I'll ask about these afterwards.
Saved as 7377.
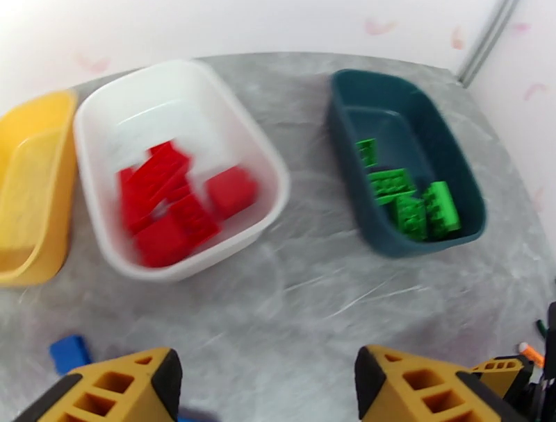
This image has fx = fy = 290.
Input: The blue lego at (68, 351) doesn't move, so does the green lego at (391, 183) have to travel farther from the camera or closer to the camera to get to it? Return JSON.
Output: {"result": "closer"}
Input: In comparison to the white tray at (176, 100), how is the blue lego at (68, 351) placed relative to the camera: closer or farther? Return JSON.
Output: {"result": "closer"}
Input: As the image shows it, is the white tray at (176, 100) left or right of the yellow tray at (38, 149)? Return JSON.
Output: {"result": "right"}
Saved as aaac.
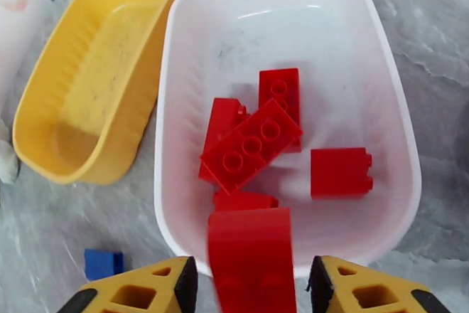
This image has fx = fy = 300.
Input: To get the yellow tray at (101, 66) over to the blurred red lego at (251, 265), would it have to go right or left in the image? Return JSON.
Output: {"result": "right"}
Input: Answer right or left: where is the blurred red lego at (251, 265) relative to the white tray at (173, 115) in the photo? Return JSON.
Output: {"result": "right"}
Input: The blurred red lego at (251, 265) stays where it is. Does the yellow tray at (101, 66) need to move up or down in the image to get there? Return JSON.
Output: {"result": "down"}
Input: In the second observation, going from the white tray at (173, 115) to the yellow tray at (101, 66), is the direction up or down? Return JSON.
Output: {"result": "up"}
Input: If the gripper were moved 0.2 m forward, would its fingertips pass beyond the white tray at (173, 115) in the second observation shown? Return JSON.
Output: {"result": true}
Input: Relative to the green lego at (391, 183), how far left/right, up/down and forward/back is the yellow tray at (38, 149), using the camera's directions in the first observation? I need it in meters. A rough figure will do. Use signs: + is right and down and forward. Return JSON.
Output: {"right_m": -0.46, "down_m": -0.06, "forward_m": -0.01}
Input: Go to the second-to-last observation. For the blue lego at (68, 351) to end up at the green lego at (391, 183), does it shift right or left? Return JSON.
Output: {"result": "right"}
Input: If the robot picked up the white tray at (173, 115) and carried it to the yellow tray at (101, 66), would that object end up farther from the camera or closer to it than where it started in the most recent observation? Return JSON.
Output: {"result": "farther"}
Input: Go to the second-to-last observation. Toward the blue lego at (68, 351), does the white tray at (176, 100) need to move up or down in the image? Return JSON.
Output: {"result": "down"}
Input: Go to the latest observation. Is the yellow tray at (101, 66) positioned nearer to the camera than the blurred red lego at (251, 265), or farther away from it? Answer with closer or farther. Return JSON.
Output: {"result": "farther"}
